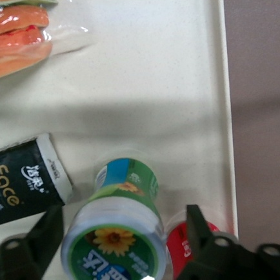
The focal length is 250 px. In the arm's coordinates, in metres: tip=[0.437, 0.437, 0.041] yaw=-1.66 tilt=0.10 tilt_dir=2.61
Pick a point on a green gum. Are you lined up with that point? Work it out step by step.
Green gum: at (120, 229)
Where the gripper would land: (126, 211)
Gap right in the image ~ 0.000 m
Gap up in the image ~ 0.009 m (as if seen from straight overhead; perspective puts the point's pixel below the landing spot)
Image right, in the arm's axes = (cos(yaw), sin(yaw)) = (cos(-1.66), sin(-1.66)) = (-0.089, -0.996)
Image up, in the arm's axes = (-sin(yaw), cos(yaw)) = (0.996, -0.089)
Move = gap right * image right + gap up * image up = 0.000 * (-0.089, -0.996) + 0.009 * (0.996, -0.089) = (0.009, -0.001) m
Target = tip + move = (0.437, 0.437) + (0.009, -0.001) = (0.446, 0.436) m
Length of the move = sqrt(0.009**2 + (-0.001)**2) = 0.009 m
Lined up (within 0.02 m)? 0.009 < 0.02, so yes
